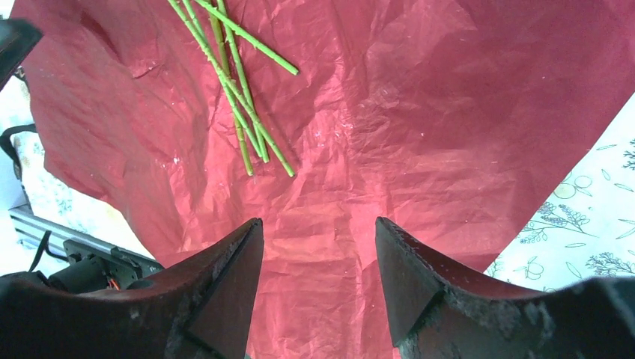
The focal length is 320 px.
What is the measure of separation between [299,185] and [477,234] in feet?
0.493

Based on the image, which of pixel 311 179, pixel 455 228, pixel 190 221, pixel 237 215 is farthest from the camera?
pixel 190 221

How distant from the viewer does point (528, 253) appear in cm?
22.6

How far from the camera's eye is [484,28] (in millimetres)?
188

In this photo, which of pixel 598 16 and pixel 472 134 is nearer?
pixel 598 16

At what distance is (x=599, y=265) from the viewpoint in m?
0.208

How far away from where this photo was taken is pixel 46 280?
0.451 m

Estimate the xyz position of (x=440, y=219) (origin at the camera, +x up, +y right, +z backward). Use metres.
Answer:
(-0.027, 0.090, -0.243)

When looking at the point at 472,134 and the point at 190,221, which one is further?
the point at 190,221

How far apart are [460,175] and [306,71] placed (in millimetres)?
141

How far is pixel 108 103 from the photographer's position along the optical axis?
1.222 ft

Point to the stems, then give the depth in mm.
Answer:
(229,84), 281 mm

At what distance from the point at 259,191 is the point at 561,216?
0.802ft

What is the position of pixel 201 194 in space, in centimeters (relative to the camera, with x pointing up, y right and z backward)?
(-1.3, -13.2, -35.8)

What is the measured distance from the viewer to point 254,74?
28.0 centimetres

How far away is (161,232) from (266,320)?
17.7cm

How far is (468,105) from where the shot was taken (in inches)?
8.17

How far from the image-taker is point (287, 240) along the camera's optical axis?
1.056ft
